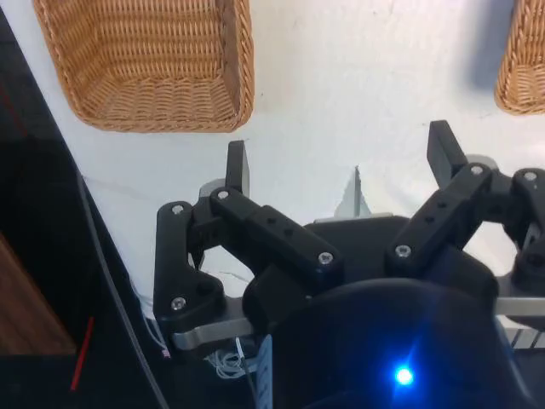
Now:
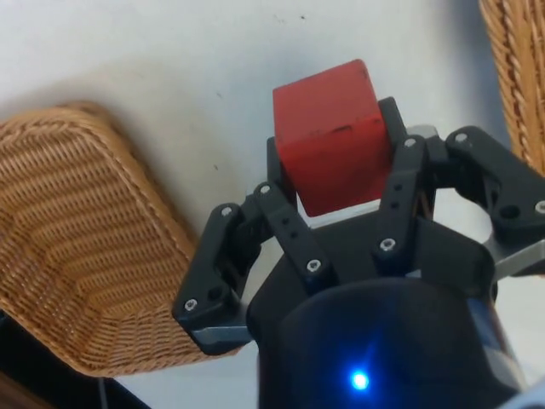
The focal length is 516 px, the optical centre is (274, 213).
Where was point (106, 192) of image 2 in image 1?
out of view
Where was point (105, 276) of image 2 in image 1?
[128, 27]
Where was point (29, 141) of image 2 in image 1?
out of view
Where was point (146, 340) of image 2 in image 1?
[147, 105]
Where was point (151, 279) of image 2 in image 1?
[170, 45]
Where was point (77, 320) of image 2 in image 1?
[87, 66]
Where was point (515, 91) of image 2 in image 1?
out of view
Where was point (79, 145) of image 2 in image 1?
out of view
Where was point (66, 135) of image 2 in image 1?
out of view
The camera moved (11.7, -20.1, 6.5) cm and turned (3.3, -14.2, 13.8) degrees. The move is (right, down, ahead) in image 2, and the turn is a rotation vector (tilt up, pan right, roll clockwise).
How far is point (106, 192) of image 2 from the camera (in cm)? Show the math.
Match in image 1: out of view, so can't triangulate
Depth by eye ≈ 44.1 cm
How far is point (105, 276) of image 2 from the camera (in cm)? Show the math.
Match in image 1: (128, 27)
Lens distortion: small
Corrected for the turn = (128, 27) rotated by (-3.3, 14.2, -13.8) degrees = (226, 90)
Parallax in y = 90 − 276 = -186 px
Pixels from centre = 90 − 213 = -123 px
Depth = (focal length × move down − pixels from centre × move ahead) / parallax = (516 × (-20.1) − (-123) × 6.5) / (-186) = (-10371.6 − (-799.5)) / (-186) = -9572.1 / (-186) = 51.5 cm
